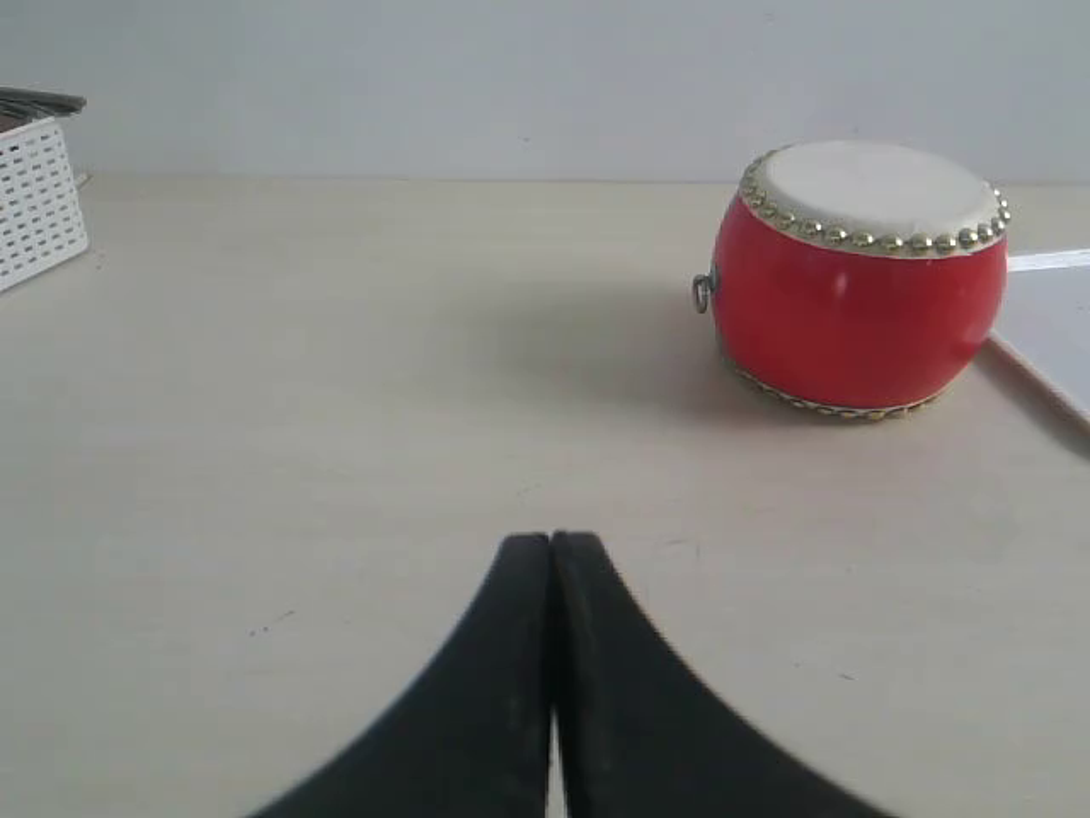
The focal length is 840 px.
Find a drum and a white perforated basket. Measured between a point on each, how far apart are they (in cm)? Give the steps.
Drum: at (855, 280), depth: about 36.9 cm
White perforated basket: at (36, 196), depth: about 51.7 cm
Gap across the image: about 45.1 cm
Depth gap = 51.7 - 36.9 = 14.8 cm
Total distance = sqrt(gap across the image^2 + depth gap^2) = sqrt(45.1^2 + 14.8^2) = 47.5 cm
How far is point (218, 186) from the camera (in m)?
0.657
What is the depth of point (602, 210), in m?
0.630
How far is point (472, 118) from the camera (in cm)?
63.9
